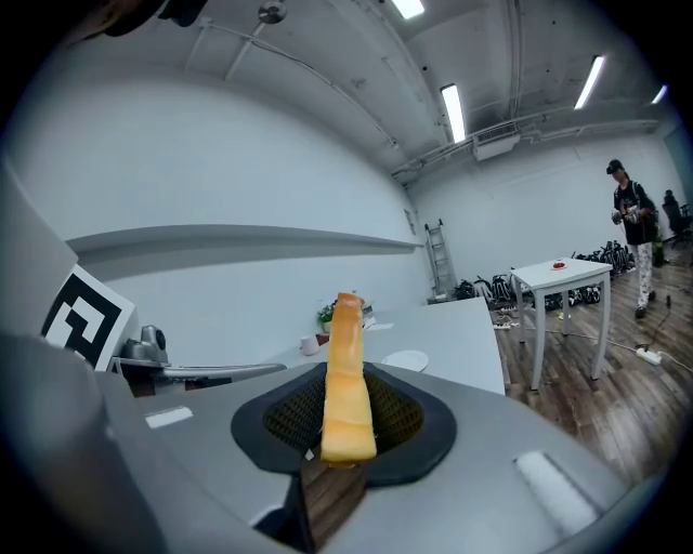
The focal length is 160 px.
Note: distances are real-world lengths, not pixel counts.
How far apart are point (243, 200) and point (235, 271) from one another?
38.1 centimetres

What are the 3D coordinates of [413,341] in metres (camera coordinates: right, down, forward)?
(0.267, 0.250, 0.608)

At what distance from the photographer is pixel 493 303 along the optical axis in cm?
225.0

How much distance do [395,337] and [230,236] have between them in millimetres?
1007

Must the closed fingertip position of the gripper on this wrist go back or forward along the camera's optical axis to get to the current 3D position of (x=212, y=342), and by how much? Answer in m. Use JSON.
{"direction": "forward", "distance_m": 0.511}

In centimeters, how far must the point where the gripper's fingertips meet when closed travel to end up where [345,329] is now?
2.0

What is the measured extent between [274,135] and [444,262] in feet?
11.292

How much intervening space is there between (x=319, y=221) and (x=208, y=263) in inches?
30.03

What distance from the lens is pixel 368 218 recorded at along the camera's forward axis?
171.3cm

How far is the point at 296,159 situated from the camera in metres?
1.104

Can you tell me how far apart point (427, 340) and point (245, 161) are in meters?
1.353

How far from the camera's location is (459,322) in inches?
24.13

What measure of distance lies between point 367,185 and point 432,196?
212.1 centimetres

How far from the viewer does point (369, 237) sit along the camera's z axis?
165.6cm

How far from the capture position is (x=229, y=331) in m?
0.688

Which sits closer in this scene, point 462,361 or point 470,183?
point 462,361

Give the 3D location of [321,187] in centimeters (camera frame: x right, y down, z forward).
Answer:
(-21.2, -76.3, 124.8)

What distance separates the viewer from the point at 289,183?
3.306 feet

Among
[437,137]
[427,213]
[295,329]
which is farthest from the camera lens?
[427,213]

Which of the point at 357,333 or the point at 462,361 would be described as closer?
the point at 357,333

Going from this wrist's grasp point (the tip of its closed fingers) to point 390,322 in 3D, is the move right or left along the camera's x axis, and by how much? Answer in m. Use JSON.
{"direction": "right", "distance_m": 0.265}

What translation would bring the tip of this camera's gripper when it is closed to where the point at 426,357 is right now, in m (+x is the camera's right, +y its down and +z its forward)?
(0.254, 0.191, 0.345)

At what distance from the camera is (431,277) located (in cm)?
326.0

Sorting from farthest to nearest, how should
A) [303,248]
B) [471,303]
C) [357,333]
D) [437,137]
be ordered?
[437,137] → [303,248] → [471,303] → [357,333]

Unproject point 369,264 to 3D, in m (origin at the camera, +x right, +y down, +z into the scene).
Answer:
(0.250, -0.159, 1.745)

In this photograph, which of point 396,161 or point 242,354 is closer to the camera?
point 242,354

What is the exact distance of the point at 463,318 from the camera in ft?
2.096
